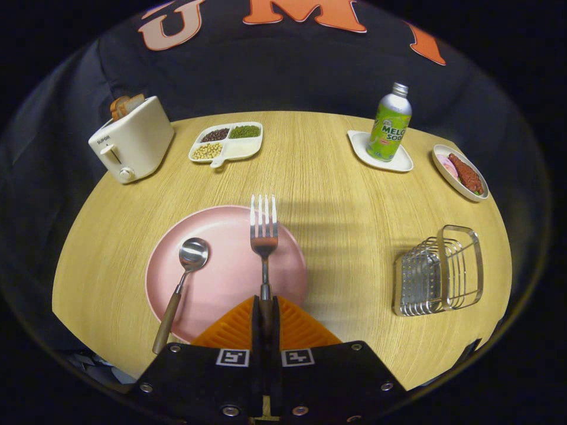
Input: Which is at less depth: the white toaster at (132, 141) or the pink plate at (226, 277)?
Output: the pink plate
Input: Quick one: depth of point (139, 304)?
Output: 19.6cm
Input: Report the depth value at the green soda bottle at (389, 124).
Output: 27.4cm
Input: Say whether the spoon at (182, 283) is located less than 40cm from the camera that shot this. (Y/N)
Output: Y
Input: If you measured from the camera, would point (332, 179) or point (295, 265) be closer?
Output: point (295, 265)
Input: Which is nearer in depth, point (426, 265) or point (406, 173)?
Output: point (426, 265)
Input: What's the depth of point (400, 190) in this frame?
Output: 31.5cm
